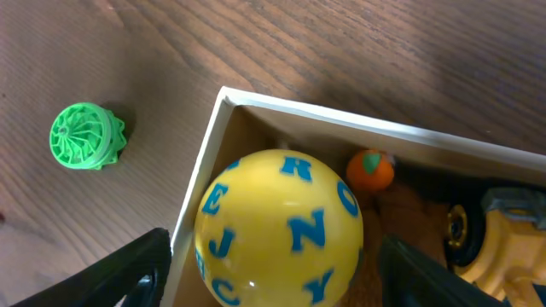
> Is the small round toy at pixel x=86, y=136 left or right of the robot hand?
left
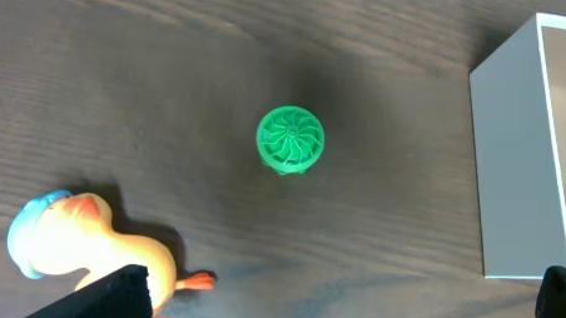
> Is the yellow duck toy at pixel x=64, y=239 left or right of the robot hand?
left
